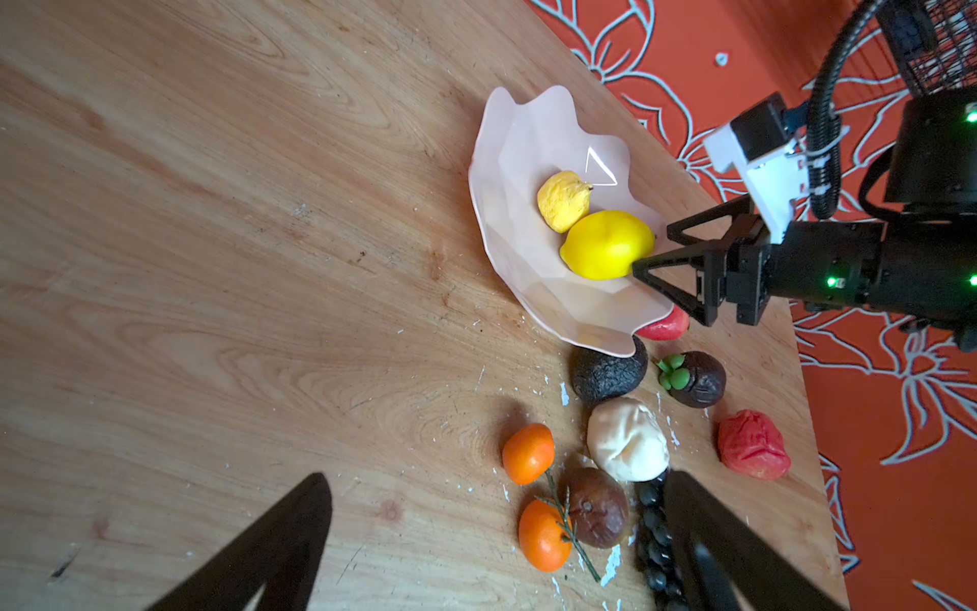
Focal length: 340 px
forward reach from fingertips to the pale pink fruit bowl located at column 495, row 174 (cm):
26.8
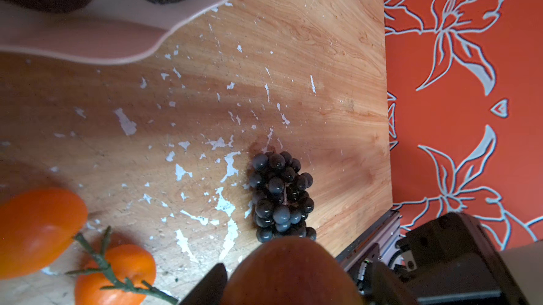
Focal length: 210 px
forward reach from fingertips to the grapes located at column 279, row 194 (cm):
12.4
